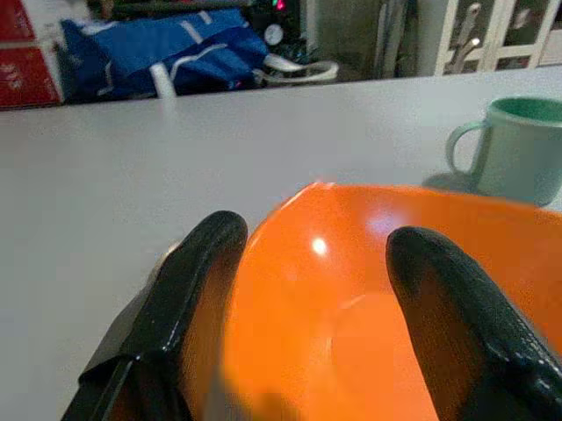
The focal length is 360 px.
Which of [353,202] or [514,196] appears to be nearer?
[353,202]

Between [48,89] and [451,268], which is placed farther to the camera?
[48,89]

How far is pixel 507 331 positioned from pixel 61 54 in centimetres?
82.7

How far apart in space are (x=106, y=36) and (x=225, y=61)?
0.209 metres

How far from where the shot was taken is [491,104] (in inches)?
12.77

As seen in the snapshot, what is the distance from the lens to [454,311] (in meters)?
0.067

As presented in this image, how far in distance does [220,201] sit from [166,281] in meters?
0.274

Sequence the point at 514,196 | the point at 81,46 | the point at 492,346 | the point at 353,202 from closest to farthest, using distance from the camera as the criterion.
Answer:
the point at 492,346, the point at 353,202, the point at 514,196, the point at 81,46

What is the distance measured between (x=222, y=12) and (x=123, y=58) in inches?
9.82

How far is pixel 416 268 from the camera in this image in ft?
0.284

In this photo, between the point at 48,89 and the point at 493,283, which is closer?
the point at 493,283

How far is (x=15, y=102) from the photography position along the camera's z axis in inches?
25.32

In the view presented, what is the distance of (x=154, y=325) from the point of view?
0.199ft

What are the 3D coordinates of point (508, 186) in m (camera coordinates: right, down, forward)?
(0.200, -0.021, 0.322)

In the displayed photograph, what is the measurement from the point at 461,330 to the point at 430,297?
0.045 feet

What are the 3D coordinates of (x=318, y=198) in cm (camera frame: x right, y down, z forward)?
(2.1, -0.7, 23.3)

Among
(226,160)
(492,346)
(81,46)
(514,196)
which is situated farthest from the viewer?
(81,46)

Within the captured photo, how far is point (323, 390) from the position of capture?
0.167 metres

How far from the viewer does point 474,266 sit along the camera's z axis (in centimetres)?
7.4

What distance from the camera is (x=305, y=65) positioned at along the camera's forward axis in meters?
0.844

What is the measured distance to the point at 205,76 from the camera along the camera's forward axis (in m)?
0.681

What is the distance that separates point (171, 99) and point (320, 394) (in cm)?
59.4

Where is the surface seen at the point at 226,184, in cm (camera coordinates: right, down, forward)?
(-6.2, -2.6, 36.7)
